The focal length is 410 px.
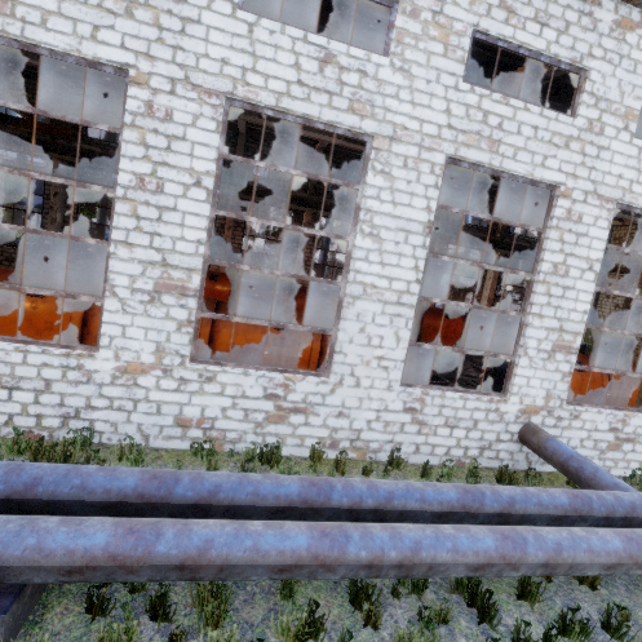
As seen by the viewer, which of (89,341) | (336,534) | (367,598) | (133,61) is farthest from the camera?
(89,341)

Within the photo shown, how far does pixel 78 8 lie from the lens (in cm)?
717

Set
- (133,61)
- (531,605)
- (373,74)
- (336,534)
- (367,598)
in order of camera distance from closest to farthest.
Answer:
1. (336,534)
2. (367,598)
3. (531,605)
4. (133,61)
5. (373,74)

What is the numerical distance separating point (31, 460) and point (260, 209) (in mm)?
39462

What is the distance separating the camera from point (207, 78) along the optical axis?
761 cm

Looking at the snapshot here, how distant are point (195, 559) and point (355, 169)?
25.1 metres

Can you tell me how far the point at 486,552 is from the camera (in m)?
5.00

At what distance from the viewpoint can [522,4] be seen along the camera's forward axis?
8128mm

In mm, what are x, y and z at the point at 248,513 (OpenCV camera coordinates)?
(-913, 2495, 5504)

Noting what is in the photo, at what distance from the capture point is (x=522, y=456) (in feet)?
33.1

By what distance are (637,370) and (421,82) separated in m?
13.0

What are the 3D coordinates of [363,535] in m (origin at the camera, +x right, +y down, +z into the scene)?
(0.52, 2.50, 4.84)

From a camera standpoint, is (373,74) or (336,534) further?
(373,74)

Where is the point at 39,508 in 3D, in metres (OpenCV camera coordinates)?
(-3.22, 2.16, 5.10)

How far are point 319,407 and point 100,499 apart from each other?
466 centimetres

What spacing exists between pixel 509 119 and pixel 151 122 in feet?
23.5

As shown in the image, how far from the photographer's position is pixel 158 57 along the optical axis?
293 inches

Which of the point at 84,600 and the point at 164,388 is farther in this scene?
the point at 164,388

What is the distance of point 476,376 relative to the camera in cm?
1864

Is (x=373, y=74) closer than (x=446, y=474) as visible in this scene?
Yes

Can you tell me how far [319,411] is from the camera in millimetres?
9063

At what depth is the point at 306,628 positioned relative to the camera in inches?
188

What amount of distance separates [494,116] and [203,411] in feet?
28.4
